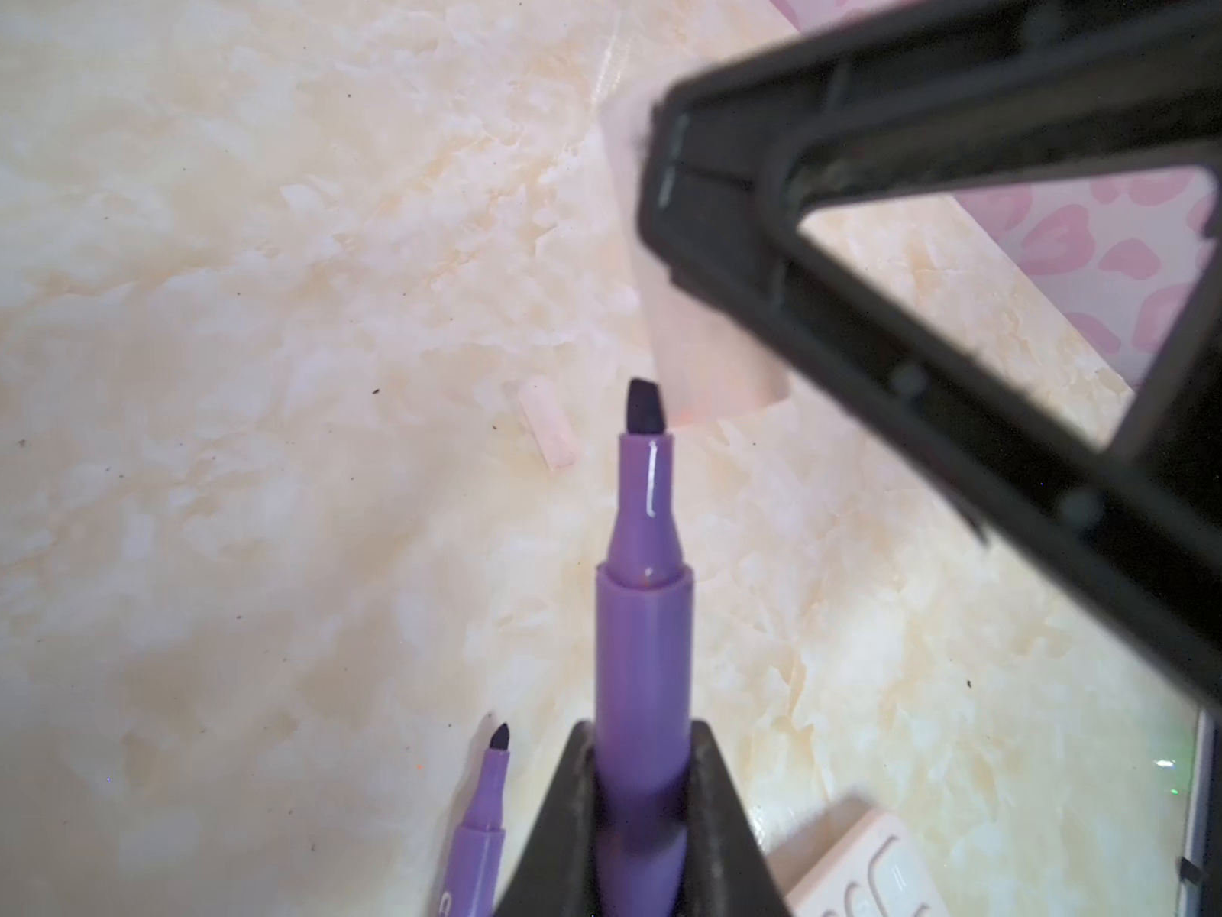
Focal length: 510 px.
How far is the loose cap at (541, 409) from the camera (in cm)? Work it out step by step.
True size: about 4.1 cm
Edge pixels: (526, 379), (569, 465)
Size in the image = sqrt((569 - 526)^2 + (465 - 379)^2) = 96 px
Depth = focal length * true size / size in the image = 510 * 4.1 / 96 = 21.8 cm
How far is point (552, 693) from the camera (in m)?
0.182
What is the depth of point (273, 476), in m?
0.177
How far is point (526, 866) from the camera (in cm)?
5.6
